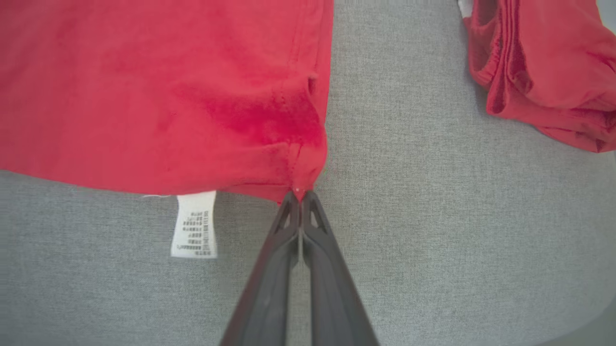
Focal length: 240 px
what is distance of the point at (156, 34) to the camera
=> 6.3 in.
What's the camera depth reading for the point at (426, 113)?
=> 6.6 in.
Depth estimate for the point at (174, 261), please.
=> 5.7 in.
